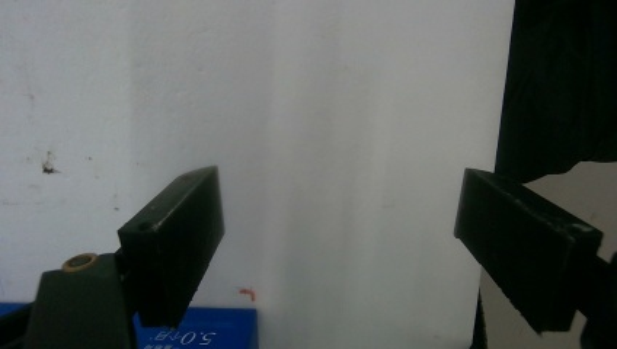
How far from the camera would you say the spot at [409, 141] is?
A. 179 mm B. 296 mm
A
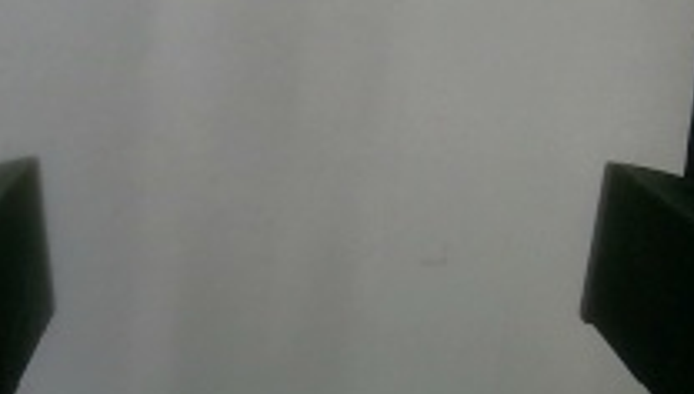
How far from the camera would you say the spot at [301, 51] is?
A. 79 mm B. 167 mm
B
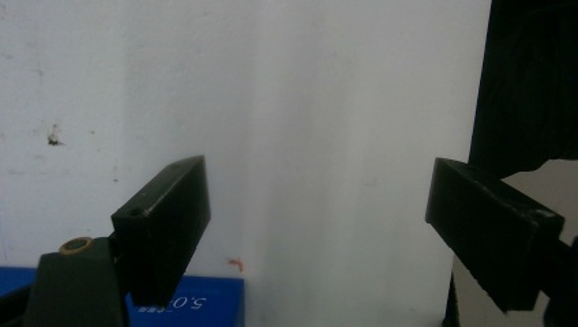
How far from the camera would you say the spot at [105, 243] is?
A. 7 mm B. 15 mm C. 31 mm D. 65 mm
D
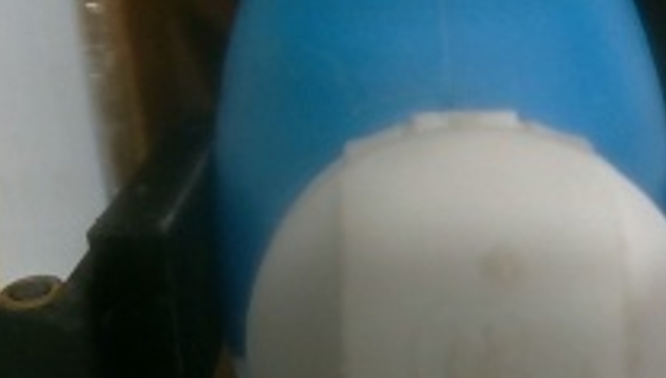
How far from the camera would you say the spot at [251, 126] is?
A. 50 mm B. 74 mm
B
